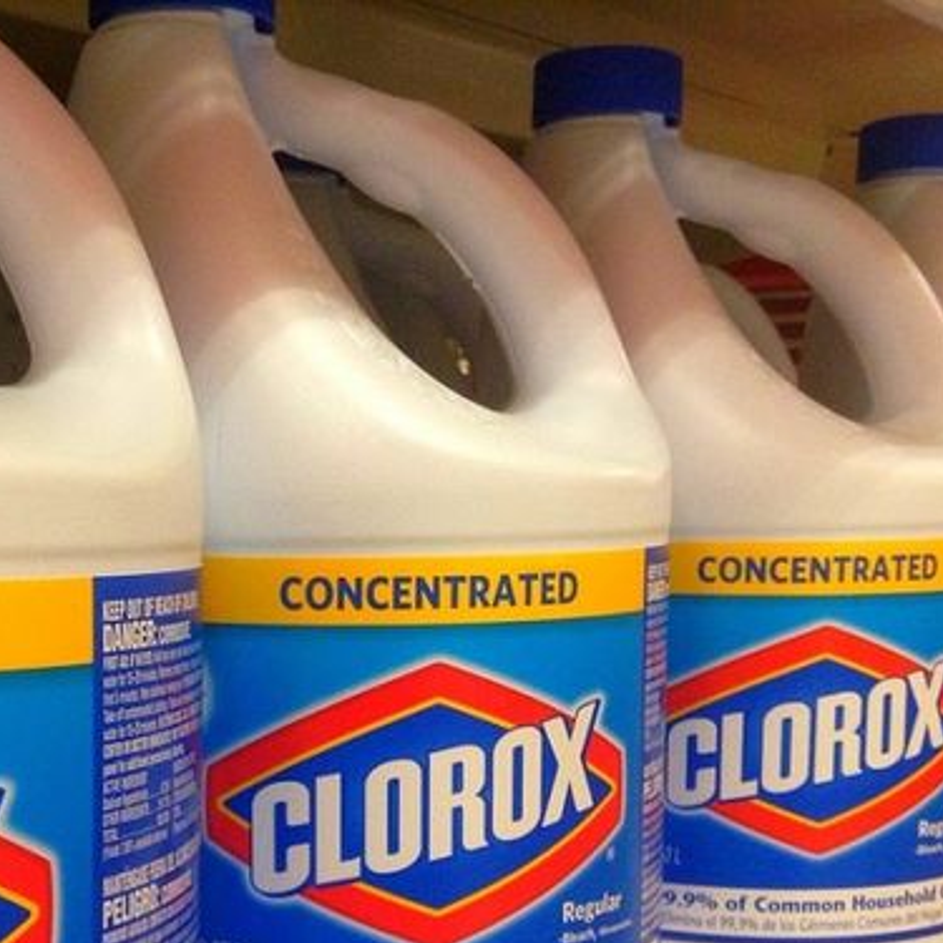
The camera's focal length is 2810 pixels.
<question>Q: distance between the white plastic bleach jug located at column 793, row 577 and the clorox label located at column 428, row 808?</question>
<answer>16.7 cm.</answer>
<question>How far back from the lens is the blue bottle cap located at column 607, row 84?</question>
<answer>83.9 cm.</answer>
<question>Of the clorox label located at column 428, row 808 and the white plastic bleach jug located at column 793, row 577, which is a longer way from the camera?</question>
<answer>The white plastic bleach jug.</answer>
